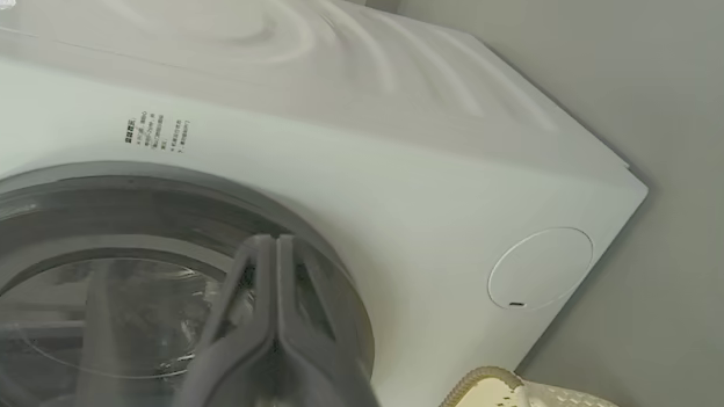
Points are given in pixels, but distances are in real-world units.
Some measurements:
[request] How far off is pixel [531, 365] from pixel [468, 88]? Roughly is fine. Write numbers in words.
[reply] thirty-two centimetres
[request] Checking: how far is pixel [508, 120] from my camera right now? Roughly is fine. Write numbers in words.
[reply] fifty-nine centimetres
[request] Assess if pixel [464, 41] is at a larger distance from the camera than pixel [531, 365].
[reply] yes
